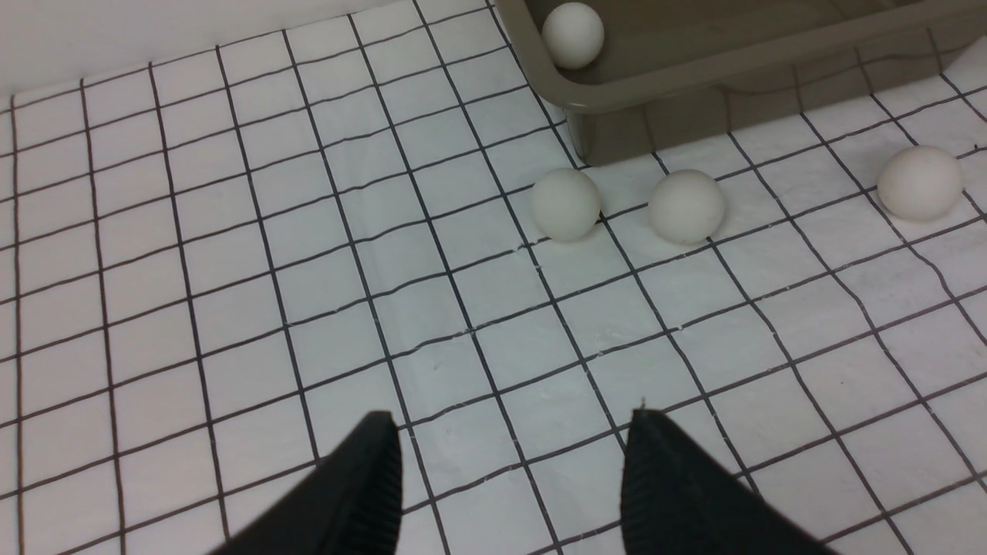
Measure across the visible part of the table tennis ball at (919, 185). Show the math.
Physical size ≈ 4.2 cm
Opposite edges: (919, 146), (919, 220)
Size in pixels = 220 - 146 = 74 px
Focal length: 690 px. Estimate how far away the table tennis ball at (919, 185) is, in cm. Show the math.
Depth = focal length * physical size / size in pixels = 690 * 4.2 / 74 = 39.2 cm
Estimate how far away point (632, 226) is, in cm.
40.7
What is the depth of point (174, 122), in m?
0.470
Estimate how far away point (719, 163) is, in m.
0.426
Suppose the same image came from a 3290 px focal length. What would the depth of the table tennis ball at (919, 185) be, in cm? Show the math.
Depth = focal length * physical size / size in pixels = 3290 * 4.2 / 74 = 186.7 cm
